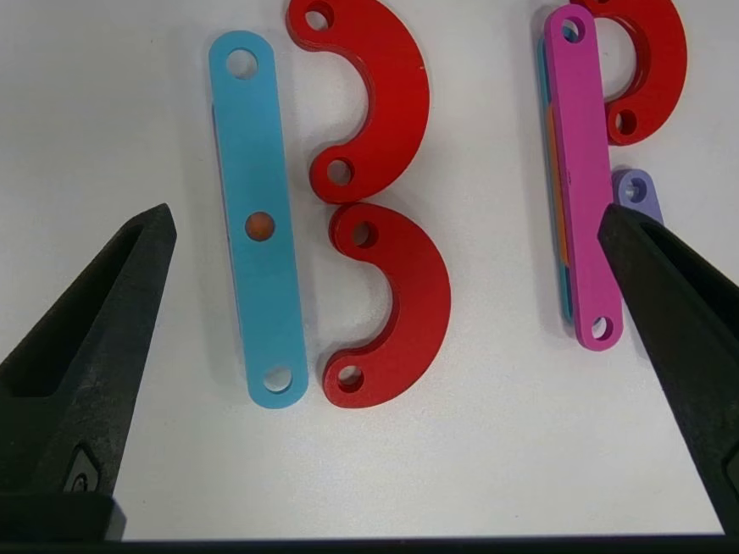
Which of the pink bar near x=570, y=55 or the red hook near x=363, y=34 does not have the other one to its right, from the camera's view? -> the pink bar
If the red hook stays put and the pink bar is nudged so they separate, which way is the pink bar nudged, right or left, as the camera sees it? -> right
